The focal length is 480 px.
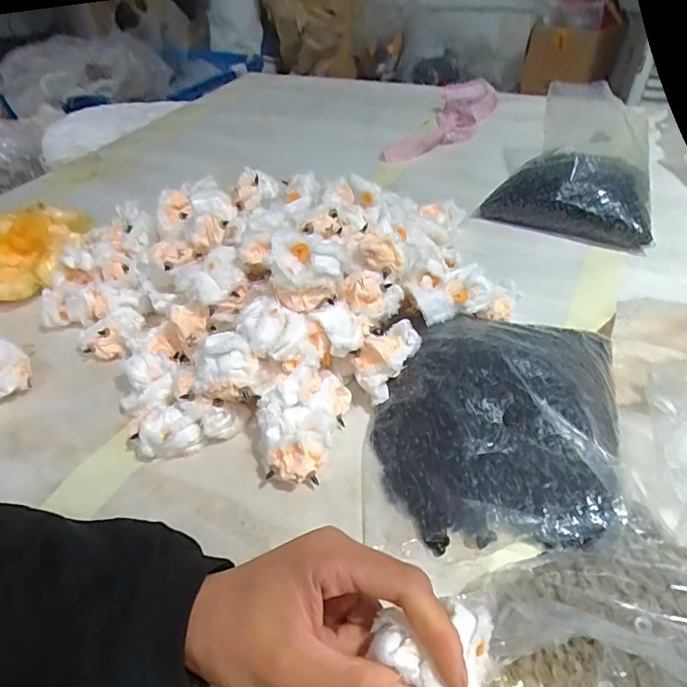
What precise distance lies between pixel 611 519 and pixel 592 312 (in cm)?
25.7

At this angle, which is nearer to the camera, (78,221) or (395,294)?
(395,294)

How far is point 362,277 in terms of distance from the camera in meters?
0.417

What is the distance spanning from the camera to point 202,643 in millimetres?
224

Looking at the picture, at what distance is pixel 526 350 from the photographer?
0.394 metres

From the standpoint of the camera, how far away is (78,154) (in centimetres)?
88.8

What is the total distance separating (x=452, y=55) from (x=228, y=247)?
208.7cm

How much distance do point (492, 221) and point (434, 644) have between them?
0.520 m

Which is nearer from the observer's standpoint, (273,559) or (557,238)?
(273,559)

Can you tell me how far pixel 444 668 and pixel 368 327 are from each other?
0.892ft

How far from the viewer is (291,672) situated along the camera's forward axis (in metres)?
0.209

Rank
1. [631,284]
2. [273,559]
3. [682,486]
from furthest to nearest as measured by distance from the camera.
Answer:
[631,284], [682,486], [273,559]

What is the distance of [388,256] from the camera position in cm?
41.9

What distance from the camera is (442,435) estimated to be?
0.361 m

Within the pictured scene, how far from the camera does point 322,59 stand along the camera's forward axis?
2269 millimetres

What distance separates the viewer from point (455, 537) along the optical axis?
33.0 cm

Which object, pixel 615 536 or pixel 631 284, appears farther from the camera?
pixel 631 284

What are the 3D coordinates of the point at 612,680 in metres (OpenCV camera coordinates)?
(0.147, 0.183, 0.259)

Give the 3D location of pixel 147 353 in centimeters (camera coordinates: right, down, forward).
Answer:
(-17.8, 1.0, 43.3)

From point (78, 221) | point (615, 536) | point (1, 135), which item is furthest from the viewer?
point (1, 135)

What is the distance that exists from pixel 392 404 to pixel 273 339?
111 millimetres

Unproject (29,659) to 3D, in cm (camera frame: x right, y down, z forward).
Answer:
(-16.0, 16.1, 24.3)

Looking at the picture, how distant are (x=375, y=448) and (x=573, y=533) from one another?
148 millimetres
